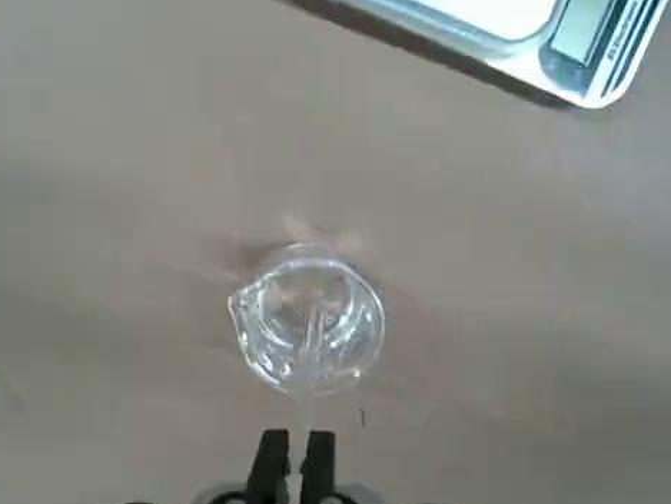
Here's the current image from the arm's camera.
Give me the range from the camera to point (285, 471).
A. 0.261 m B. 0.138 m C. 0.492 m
B
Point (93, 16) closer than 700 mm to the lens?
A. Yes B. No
A
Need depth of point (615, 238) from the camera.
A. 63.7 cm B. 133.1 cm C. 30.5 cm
C
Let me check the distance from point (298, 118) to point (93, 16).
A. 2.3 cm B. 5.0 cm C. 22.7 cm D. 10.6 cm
D
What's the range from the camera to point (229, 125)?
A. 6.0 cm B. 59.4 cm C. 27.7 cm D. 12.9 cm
C
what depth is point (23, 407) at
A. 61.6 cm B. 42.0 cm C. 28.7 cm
C
